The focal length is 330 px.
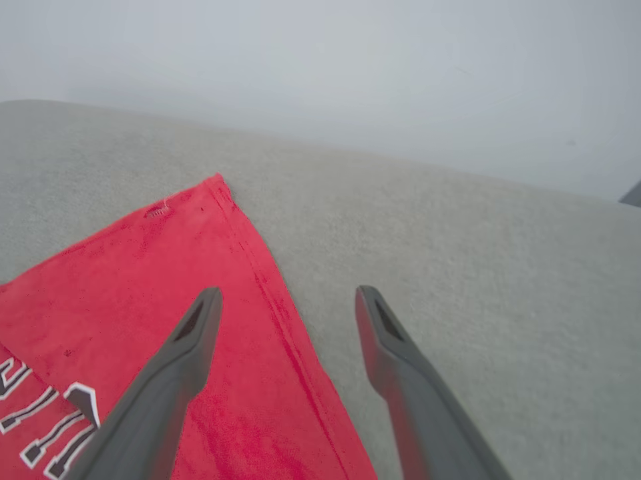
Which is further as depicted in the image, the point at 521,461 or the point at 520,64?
the point at 520,64

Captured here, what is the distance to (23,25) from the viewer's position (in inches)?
18.95

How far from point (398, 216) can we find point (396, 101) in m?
0.218

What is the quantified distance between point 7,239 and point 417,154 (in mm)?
518

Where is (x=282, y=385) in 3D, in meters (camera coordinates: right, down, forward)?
(-0.026, 0.096, 0.216)

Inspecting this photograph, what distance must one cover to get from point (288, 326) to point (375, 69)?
1.119 feet

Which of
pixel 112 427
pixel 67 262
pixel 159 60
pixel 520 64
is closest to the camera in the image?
pixel 112 427

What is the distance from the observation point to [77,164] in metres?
0.345

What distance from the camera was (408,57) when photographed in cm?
39.5

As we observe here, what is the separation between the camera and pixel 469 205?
315 mm

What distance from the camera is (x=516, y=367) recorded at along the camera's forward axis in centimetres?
23.2

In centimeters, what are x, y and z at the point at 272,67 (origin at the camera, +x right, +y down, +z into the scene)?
(-6.7, -24.1, 44.9)

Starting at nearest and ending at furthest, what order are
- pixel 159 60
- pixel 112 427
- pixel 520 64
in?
pixel 112 427, pixel 520 64, pixel 159 60

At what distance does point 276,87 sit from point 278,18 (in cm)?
9.6

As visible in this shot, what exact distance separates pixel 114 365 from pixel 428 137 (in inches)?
17.99

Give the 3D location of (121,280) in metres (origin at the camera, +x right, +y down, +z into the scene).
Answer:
(-0.164, 0.034, 0.253)

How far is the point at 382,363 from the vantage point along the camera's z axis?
0.084 m

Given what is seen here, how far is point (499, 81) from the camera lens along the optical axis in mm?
391

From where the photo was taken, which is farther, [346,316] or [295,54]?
[295,54]

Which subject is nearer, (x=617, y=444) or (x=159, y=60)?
(x=617, y=444)

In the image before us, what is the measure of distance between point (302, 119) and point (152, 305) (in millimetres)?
371

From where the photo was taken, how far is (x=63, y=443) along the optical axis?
0.579 ft

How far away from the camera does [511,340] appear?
242mm
